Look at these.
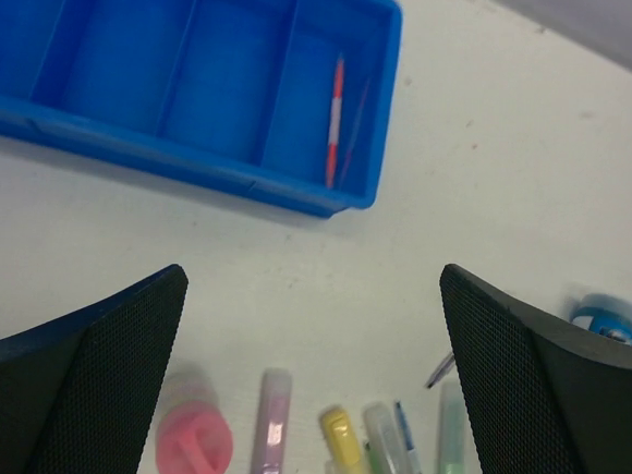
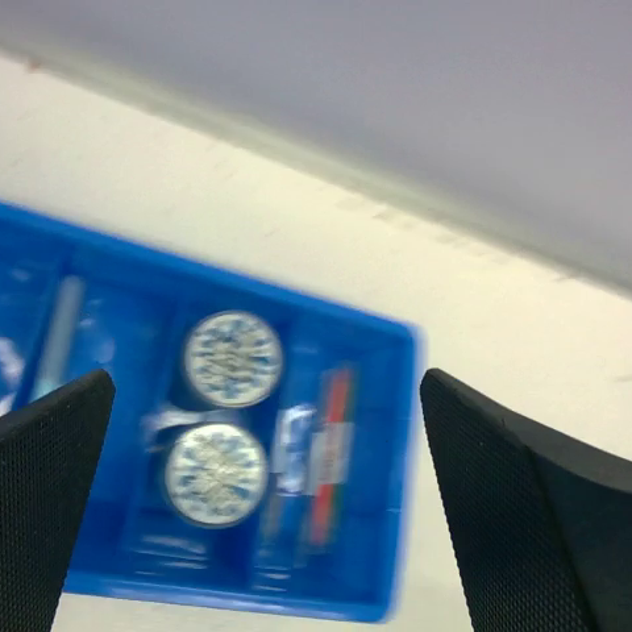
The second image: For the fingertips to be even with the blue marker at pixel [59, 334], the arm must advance 14.0 cm.
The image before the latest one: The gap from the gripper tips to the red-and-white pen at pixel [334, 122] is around 30.0 cm.
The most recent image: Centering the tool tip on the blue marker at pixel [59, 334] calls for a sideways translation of 14.4 cm left.
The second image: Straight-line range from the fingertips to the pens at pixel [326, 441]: 26.8 cm.
